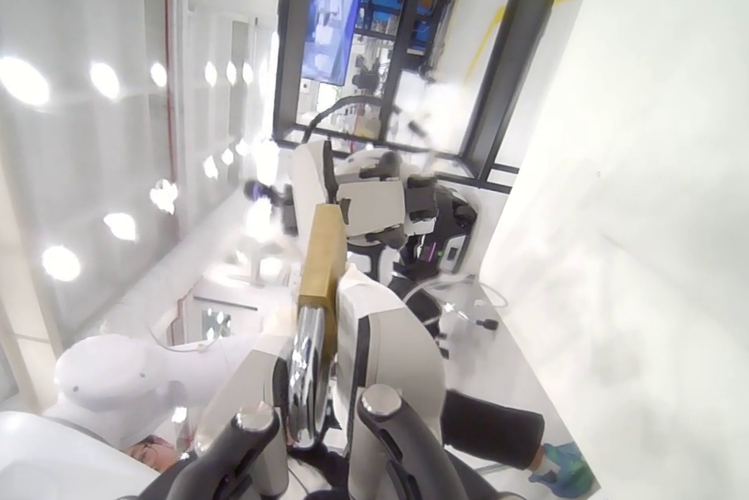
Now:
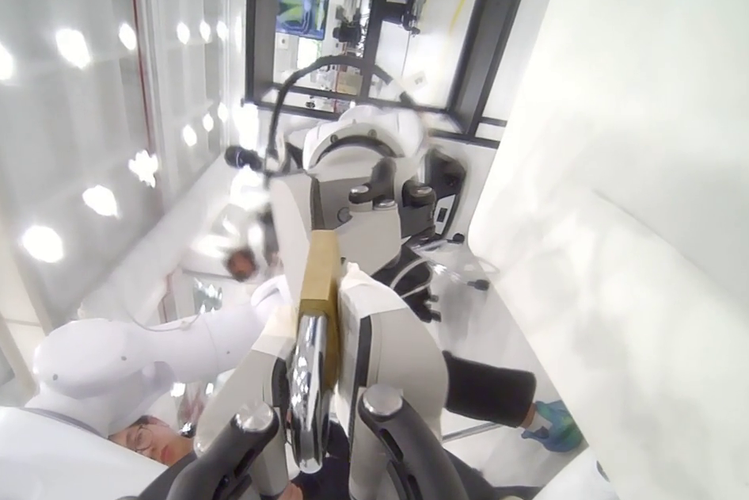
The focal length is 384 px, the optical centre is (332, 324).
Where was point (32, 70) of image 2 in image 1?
[66, 99]
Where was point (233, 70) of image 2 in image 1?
[256, 111]
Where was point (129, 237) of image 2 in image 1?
[144, 261]
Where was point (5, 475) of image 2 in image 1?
[23, 478]
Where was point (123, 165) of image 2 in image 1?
[144, 193]
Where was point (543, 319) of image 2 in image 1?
[553, 354]
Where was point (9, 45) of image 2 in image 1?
[45, 74]
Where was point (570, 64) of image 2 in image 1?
[580, 116]
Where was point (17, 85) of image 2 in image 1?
[50, 112]
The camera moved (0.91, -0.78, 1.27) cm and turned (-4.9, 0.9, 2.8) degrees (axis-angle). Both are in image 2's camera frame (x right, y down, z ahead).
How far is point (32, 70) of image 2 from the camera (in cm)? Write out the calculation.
In image 1: (66, 99)
Lens distortion: too large to triangulate
Depth ≈ 347.5 cm
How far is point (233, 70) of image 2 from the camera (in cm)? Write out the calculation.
In image 1: (256, 111)
Lens distortion: too large to triangulate
Depth ≈ 528.7 cm
